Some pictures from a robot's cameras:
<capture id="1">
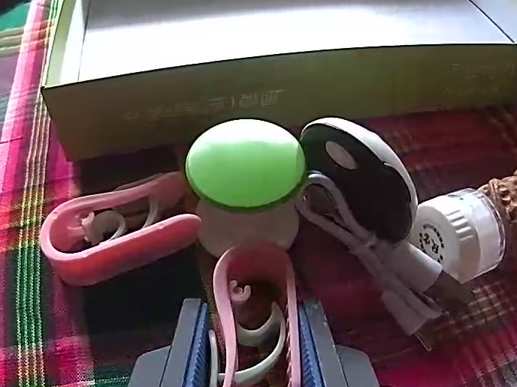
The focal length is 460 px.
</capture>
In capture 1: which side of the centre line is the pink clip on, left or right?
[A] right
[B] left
[B]

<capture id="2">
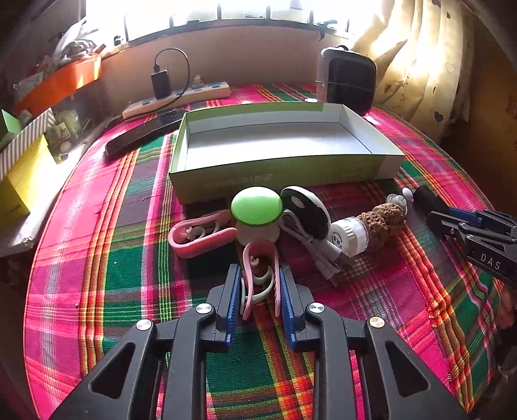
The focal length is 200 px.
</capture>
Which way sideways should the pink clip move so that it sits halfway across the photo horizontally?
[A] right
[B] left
[A]

